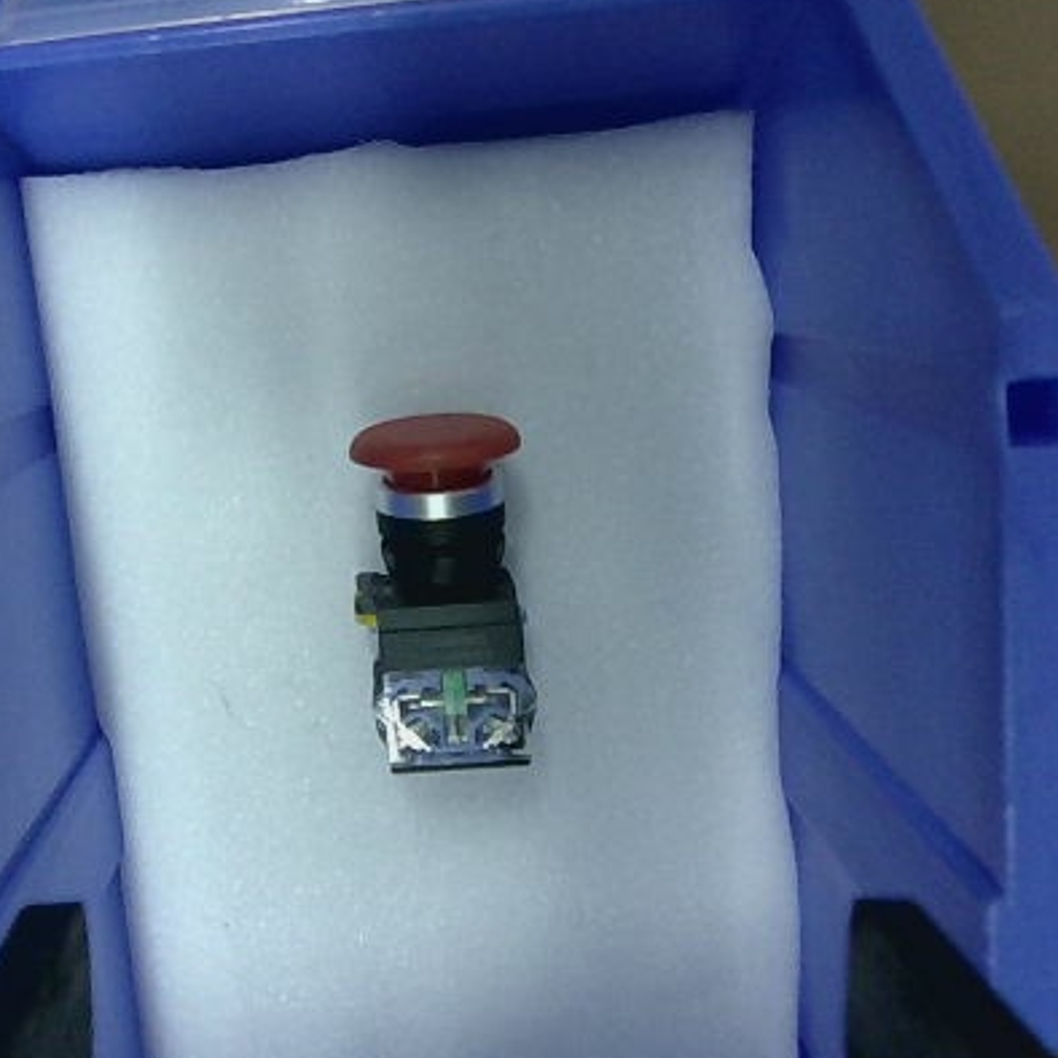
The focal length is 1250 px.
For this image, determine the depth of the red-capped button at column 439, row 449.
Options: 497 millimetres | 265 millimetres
265 millimetres
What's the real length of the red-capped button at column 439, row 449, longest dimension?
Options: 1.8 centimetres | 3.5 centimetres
3.5 centimetres
